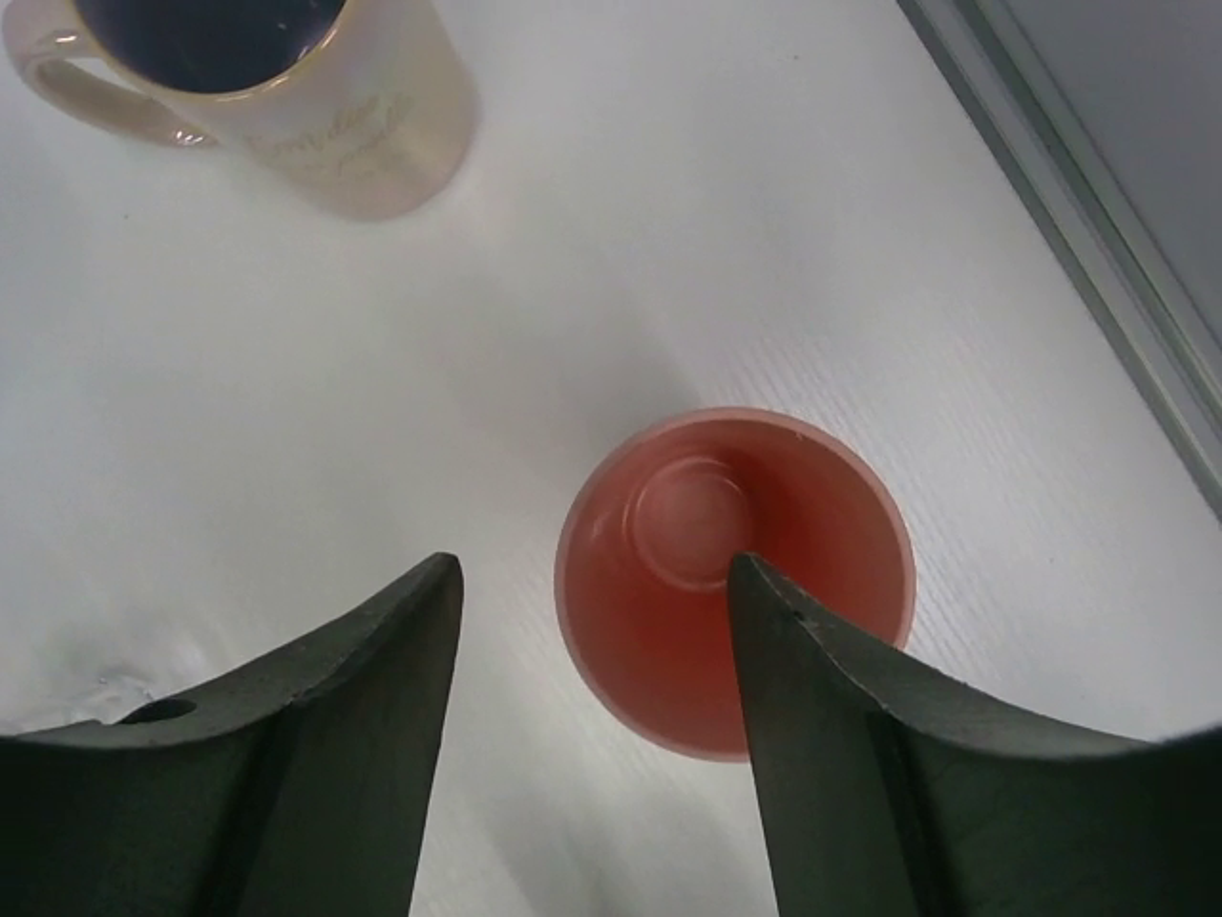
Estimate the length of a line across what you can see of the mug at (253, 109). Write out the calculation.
Real size ≈ 14.2 cm
Endpoints: (65, 109), (476, 109)
Size in the image = 476 - 65 = 411 px
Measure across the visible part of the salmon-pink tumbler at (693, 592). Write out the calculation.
Real size ≈ 8.6 cm
Endpoints: (582, 673), (867, 468)
Size in the image = √((867 - 582)² + (673 - 468)²) = 351 px
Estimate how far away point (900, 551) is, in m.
0.185
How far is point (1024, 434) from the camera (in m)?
0.301
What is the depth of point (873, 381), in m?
0.304
